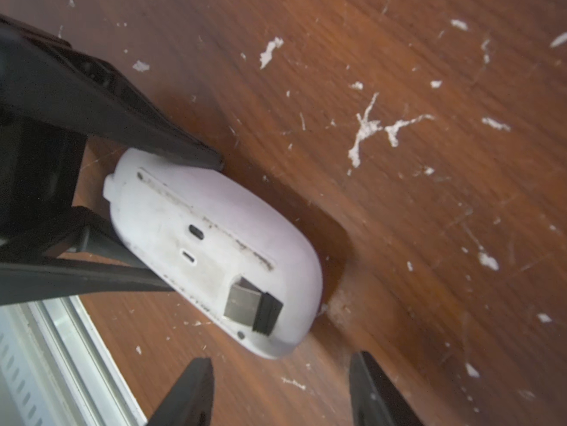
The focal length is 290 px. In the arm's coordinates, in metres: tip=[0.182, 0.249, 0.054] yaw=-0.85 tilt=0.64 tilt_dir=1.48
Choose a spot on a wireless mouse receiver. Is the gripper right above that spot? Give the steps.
Wireless mouse receiver: pixel (250, 304)
Spot straight below the gripper: (292, 347)
Error right in the image ≈ -0.012 m
Error up in the image ≈ 0.016 m
Image right, in the arm's axes = (cos(yaw), sin(yaw)) = (cos(-0.85), sin(-0.85)) = (0.660, -0.751)
Image up, in the arm's axes = (-sin(yaw), cos(yaw)) = (0.751, 0.660)
Move = error right × image right + error up × image up = -0.012 × (0.660, -0.751) + 0.016 × (0.751, 0.660) = (0.004, 0.020) m
New position = tip + move = (0.182, 0.249) + (0.004, 0.020) = (0.186, 0.269) m
Distance to move = √(0.004² + 0.020²) = 0.02040 m
Lined up (within 0.02 m)? 0.02040 ≥ 0.02, so no
